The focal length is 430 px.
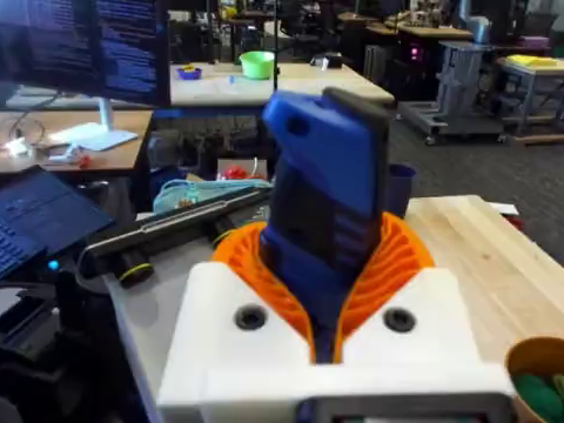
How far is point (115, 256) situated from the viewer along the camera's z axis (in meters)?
0.444

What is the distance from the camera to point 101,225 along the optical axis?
872 mm

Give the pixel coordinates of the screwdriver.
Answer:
(324, 201)

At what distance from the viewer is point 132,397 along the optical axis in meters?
0.479

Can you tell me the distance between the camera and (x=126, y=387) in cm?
47.4

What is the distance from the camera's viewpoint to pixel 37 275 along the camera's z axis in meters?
0.767

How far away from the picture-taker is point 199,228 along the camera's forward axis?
0.504m

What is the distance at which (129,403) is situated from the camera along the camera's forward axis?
48.1cm
